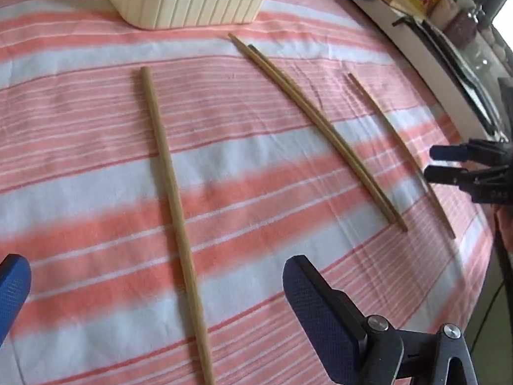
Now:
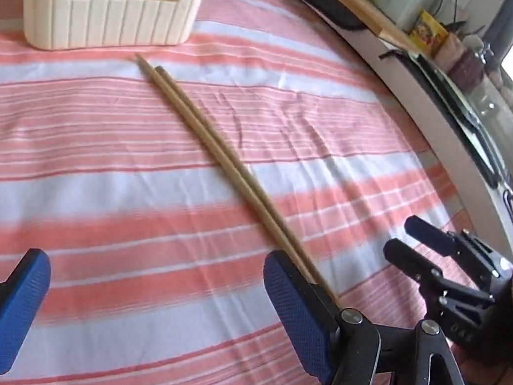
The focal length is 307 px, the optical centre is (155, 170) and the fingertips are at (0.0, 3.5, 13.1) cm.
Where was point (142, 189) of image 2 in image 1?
[277, 148]
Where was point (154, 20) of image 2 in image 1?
[238, 3]
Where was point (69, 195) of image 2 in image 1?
[233, 159]
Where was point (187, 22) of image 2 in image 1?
[260, 4]
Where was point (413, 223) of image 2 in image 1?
[437, 149]
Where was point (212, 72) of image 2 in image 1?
[284, 47]
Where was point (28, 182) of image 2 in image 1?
[196, 151]
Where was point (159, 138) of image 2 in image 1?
[273, 106]
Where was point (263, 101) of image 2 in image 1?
[324, 71]
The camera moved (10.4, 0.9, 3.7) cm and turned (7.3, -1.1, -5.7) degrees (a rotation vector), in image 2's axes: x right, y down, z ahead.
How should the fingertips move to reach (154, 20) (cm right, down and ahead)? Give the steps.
Same point in image 1: (238, 3)
Lens distortion: too large to triangulate
Depth by eye ≈ 24.6 cm
Right of the camera ≈ -0.1 cm
Down from the camera ≈ -13.1 cm
From the fingertips = (right, down, depth) − fingertips = (-0.1, -13.1, 24.6) − (0.0, 3.5, 13.1) = (-0.1, -16.6, 11.5) cm
Between the fingers? no
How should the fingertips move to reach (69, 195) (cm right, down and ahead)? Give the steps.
Same point in image 1: (233, 159)
Lens distortion: small
Corrected for the turn = (233, 159) rotated by (-7.3, 1.1, 5.7) degrees = (238, 206)
Shift in x = 238 − 69 = 169 px
Pixels from centre = 238 − 155 = 83 px
Depth = (focal length × move right − pixels from centre × move ahead) / shift = (307 × 10.4 − 83 × 3.7) / 169 = (3192.8 − 307.1) / 169 = 2885.7 / 169 = 17.1 cm
Right of the camera = (x − centre x) × depth / focal length = (69 − 155) × 17.1 / 307 = -4.8 cm
Down from the camera = (y − centre y) × depth / focal length = (195 − 170) × 17.1 / 307 = 1.4 cm
From the fingertips = (right, down, depth) − fingertips = (-4.8, 1.4, 17.1) − (0.0, 3.5, 13.1) = (-4.8, -2.1, 4.0) cm
Between the fingers? no
